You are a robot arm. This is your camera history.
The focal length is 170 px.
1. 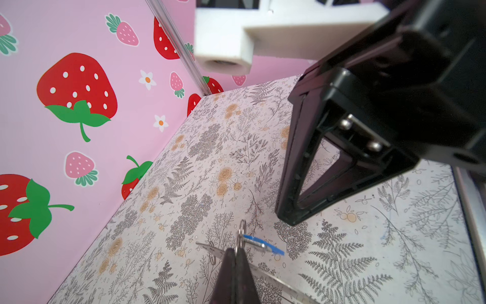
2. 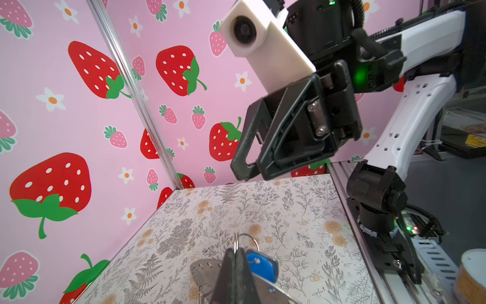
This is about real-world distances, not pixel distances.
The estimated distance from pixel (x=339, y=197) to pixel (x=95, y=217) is 78cm.
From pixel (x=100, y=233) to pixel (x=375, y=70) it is 79cm.
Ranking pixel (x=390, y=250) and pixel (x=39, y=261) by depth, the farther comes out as pixel (x=39, y=261).
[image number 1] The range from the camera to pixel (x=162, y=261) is 34cm.
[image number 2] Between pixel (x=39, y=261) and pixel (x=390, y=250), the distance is 82cm.
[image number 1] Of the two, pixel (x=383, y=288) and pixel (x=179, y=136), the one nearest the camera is pixel (x=383, y=288).
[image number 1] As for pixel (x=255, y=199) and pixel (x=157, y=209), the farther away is pixel (x=157, y=209).
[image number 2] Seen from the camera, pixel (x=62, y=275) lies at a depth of 47cm.
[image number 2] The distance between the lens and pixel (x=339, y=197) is 50cm.
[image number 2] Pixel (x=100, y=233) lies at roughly 57cm from the camera.
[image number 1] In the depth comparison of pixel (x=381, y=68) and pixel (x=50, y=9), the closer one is pixel (x=381, y=68).
